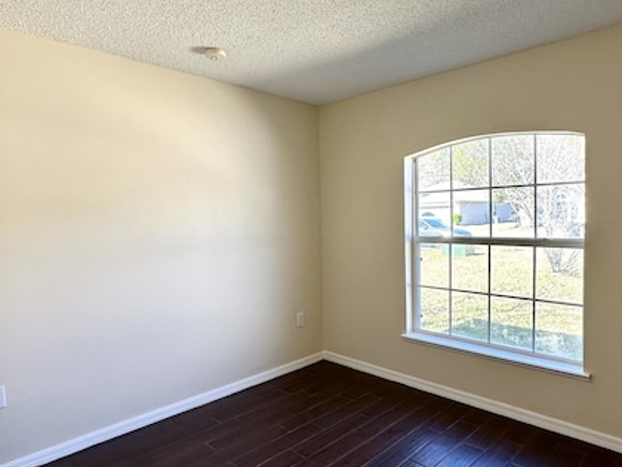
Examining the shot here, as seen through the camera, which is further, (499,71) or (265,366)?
(265,366)

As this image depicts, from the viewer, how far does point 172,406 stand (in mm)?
3041

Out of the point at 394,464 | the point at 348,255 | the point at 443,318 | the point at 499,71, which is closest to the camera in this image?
the point at 394,464

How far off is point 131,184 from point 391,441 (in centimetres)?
236

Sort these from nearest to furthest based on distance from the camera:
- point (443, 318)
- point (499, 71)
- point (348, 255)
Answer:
1. point (499, 71)
2. point (443, 318)
3. point (348, 255)

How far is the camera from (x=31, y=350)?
2.51 m

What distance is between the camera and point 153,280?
9.72 ft

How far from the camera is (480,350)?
2872 millimetres

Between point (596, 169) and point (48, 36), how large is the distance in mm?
3258

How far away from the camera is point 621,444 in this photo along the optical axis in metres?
2.20

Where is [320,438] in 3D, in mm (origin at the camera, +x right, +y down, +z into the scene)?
(74, 1285, 2599)

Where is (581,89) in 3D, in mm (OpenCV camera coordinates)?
(1615, -856, 2309)

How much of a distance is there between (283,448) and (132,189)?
1921mm

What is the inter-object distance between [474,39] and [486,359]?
2114mm

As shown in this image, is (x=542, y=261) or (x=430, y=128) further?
(x=430, y=128)

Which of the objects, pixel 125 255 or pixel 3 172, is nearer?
pixel 3 172

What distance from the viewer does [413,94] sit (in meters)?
3.19

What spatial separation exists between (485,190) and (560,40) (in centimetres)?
104

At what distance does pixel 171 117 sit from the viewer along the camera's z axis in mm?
3032

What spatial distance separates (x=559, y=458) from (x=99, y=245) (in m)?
3.02

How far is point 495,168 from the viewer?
2835 mm

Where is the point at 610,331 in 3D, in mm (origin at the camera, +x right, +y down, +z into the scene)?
(1753, 569, 2246)

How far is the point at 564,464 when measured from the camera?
2.15 m
